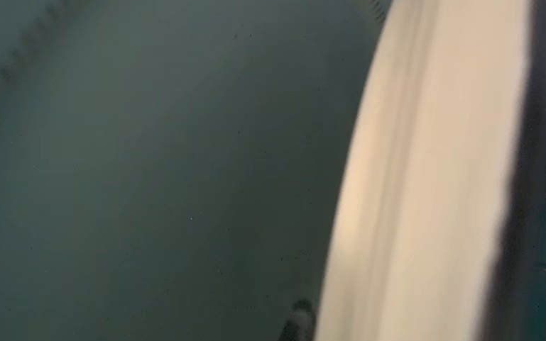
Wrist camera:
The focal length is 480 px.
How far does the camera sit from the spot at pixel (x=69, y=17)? Around 7.4 cm.
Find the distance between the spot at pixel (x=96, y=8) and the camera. Around 7.7 cm.
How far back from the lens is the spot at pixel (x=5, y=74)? Around 6.9 cm.
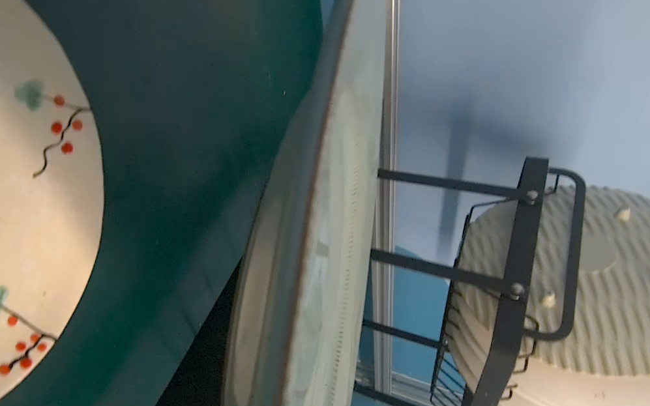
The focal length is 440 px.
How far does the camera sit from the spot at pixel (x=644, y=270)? Around 36.1 cm.
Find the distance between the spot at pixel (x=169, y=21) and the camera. Around 29.6 cm.
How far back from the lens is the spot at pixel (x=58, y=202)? Around 21.6 cm.
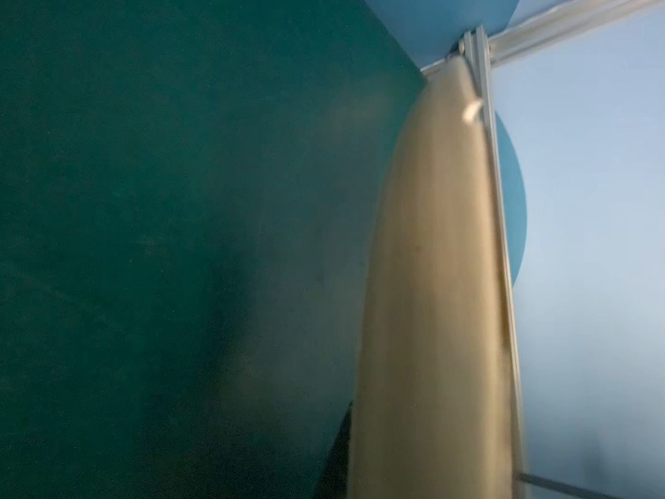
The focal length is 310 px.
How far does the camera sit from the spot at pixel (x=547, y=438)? Around 37.3 cm.
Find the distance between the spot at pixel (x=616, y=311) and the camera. Around 33.8 cm.
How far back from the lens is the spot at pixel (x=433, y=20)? Around 40.4 cm.
